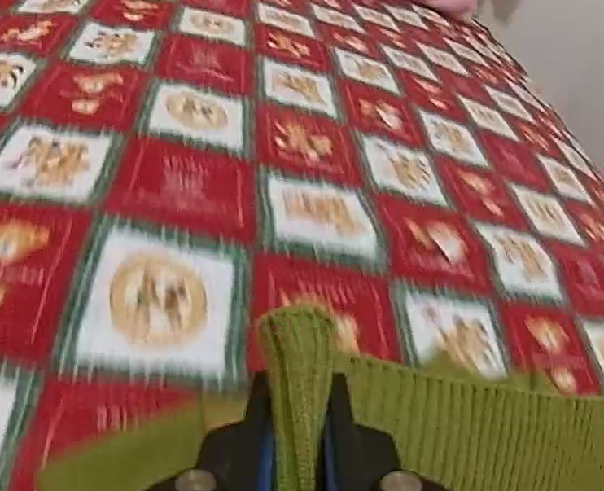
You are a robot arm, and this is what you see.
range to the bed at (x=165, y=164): 32.6 centimetres
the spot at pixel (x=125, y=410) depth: 20.2 centimetres
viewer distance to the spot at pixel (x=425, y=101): 58.5 centimetres
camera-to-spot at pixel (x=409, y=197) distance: 41.3 centimetres
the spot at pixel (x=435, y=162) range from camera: 48.4 centimetres
